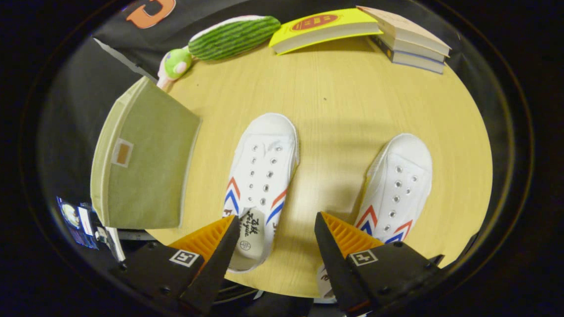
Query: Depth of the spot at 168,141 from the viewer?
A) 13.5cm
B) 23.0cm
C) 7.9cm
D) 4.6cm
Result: B
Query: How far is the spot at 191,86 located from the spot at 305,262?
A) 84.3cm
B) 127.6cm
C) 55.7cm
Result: C
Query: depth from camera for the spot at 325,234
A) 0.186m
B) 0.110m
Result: B
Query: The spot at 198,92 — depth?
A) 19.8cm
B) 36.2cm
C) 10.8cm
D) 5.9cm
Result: B
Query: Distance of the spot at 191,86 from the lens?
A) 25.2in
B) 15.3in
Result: B
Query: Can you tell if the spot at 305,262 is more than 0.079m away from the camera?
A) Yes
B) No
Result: A
